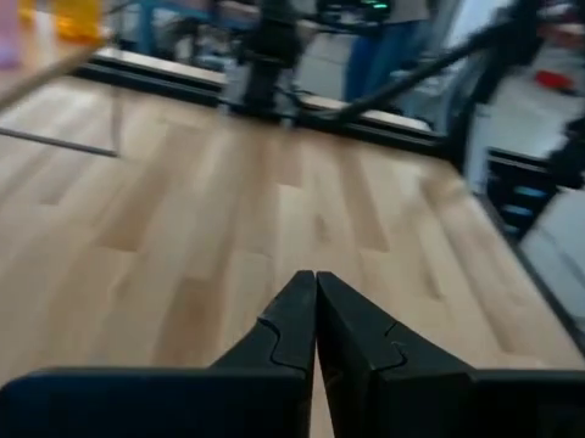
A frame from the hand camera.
**Question:** What's the extra depth of the spot at pixel (584,285) beyond the spot at pixel (349,184)?
**Answer:** 160.5 centimetres

**Question:** From this vantage point, how far off is the spot at pixel (384,270)?
**Answer:** 43.2 centimetres

**Question:** Is it the case that the spot at pixel (513,267) lies farther from the camera than the spot at pixel (45,302)?
**Answer:** Yep

